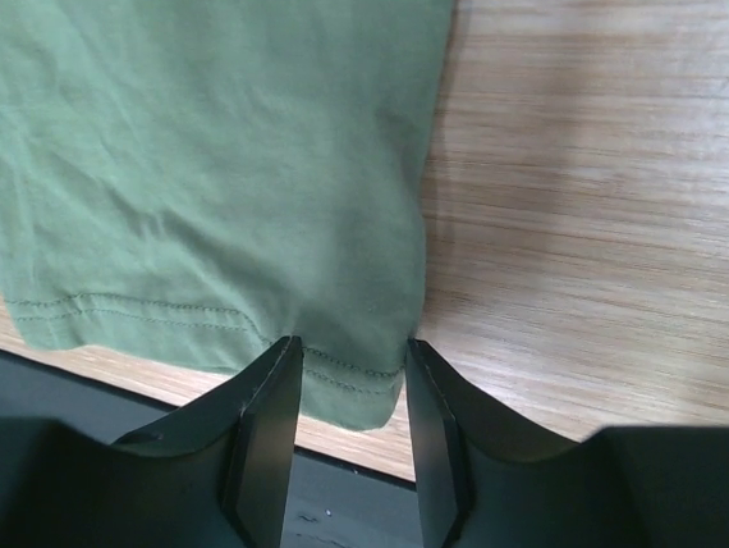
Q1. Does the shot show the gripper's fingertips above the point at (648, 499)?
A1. Yep.

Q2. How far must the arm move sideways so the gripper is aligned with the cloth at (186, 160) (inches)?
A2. For the cloth at (186, 160): 2.0 in to the left.

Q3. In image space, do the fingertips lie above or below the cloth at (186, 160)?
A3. In the photo, the fingertips are below the cloth at (186, 160).

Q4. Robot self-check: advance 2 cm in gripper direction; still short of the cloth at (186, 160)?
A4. yep

